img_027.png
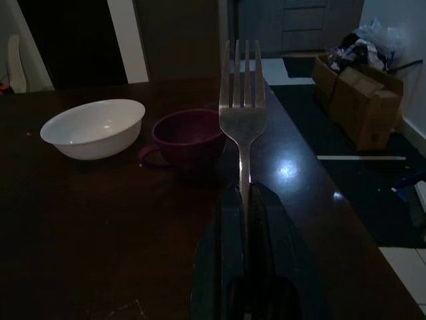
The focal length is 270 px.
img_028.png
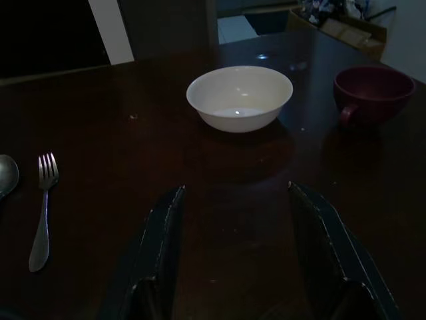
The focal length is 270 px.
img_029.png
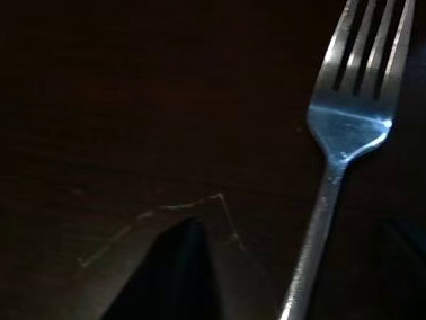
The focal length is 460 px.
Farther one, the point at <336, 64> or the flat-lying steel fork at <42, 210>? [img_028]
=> point at <336, 64>
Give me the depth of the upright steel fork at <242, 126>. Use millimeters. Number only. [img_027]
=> 127
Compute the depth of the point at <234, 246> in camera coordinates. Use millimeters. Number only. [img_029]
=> 104
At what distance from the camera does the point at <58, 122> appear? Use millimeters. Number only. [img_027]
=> 425
